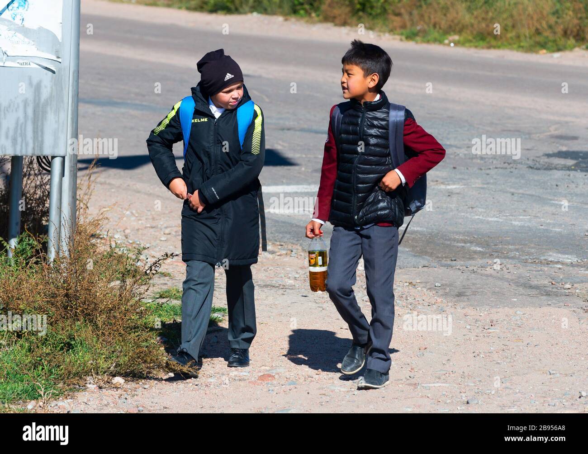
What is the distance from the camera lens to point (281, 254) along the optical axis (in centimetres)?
1542

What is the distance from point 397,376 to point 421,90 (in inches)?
841

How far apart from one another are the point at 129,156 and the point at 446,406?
45.0 ft

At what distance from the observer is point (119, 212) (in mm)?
17422

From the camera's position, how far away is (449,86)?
32.0 meters

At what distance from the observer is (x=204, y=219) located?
32.0 feet

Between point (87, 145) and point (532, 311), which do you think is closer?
point (532, 311)

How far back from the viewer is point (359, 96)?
30.7 feet

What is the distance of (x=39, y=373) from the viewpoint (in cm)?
959

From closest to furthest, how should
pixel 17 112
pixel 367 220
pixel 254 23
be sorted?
pixel 367 220 → pixel 17 112 → pixel 254 23

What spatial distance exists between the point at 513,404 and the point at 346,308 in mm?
1239

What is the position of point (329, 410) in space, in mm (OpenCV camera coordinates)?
(181, 934, 8906)

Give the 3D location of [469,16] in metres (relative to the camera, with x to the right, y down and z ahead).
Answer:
(4.33, -5.21, 43.25)

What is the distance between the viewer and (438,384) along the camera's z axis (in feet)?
31.8

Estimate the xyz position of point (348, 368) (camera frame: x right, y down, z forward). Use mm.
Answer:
(314, 810, 9992)

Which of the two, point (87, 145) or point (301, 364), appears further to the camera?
point (87, 145)

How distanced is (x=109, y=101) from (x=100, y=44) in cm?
1161

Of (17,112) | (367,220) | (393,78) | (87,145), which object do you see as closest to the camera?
(367,220)

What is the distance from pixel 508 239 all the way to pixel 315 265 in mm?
6234

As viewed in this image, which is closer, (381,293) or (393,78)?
(381,293)

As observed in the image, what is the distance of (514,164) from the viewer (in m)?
21.6

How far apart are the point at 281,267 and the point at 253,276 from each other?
0.54 metres

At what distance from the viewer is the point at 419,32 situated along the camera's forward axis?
43719 millimetres
